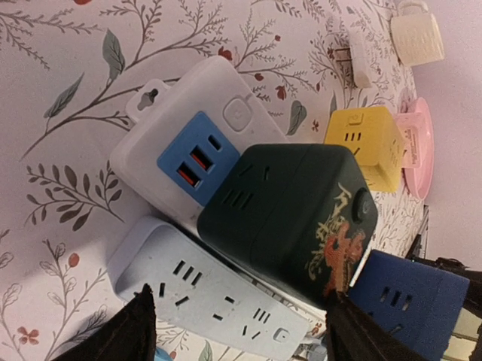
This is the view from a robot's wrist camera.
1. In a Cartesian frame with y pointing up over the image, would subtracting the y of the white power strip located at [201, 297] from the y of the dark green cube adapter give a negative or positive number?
positive
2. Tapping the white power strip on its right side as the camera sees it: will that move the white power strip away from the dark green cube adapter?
yes
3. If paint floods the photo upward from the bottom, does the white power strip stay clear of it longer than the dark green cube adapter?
no
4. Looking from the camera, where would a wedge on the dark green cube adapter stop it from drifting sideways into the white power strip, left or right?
left
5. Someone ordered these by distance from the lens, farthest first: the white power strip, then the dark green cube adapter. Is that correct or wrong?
correct
